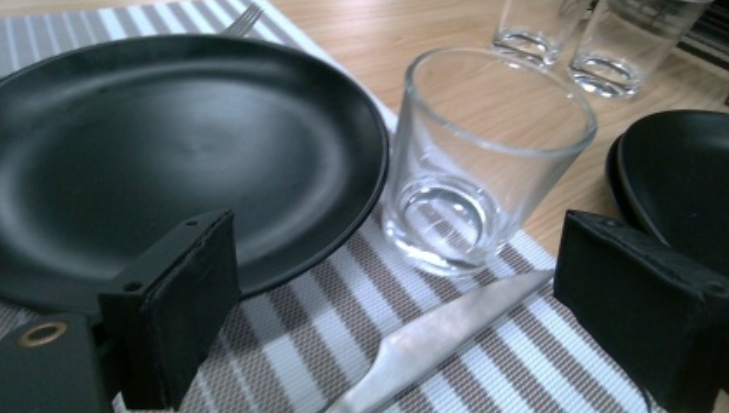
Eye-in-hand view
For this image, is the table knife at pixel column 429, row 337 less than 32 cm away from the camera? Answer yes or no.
Yes.
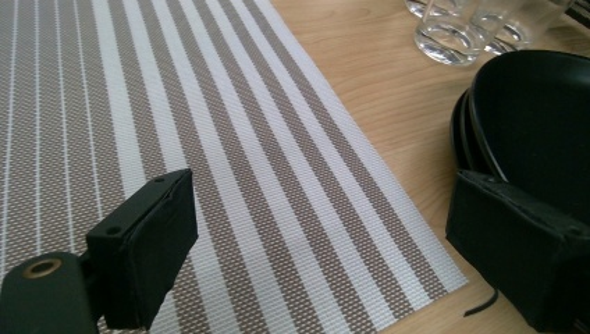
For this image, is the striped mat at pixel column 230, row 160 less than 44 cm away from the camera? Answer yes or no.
Yes.
